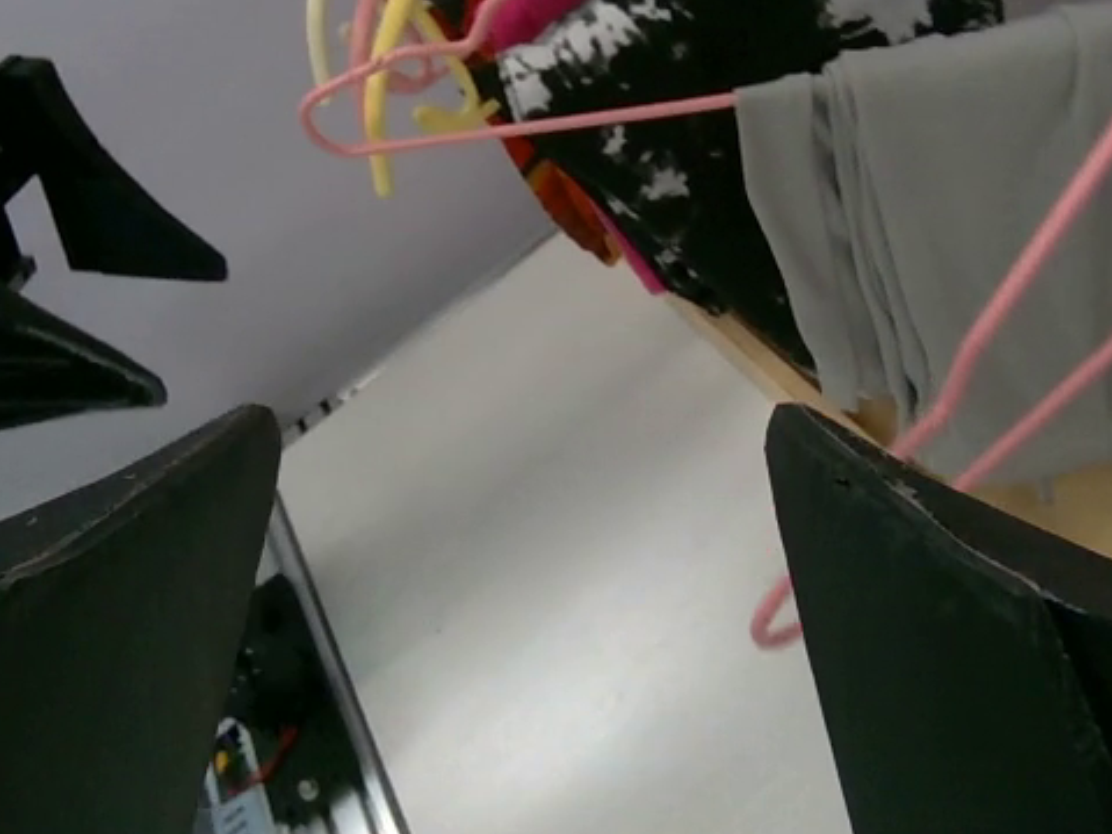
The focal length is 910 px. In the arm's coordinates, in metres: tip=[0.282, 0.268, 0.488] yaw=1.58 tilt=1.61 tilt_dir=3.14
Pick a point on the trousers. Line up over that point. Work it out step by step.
Trousers: at (1011, 242)
Spot straight below the gripper: below the picture
Offset right in the picture ≈ 0.126 m
Offset up in the picture ≈ 0.166 m
Picture right, in the arm's axes = (cos(yaw), sin(yaw)) = (cos(1.58), sin(1.58)) = (-0.009, 1.000)
Picture up, in the arm's axes = (-sin(yaw), cos(yaw)) = (-1.000, -0.009)
Move = offset right · picture right + offset up · picture up = 0.126 · (-0.009, 1.000) + 0.166 · (-1.000, -0.009) = (-0.167, 0.125) m
New position = tip + move = (0.282, 0.268) + (-0.167, 0.125) = (0.115, 0.393) m
Distance to move = √((-0.167)² + 0.125²) = 0.209 m
Lined up before the move (within 0.02 m)? 0.209 ≥ 0.02, so no
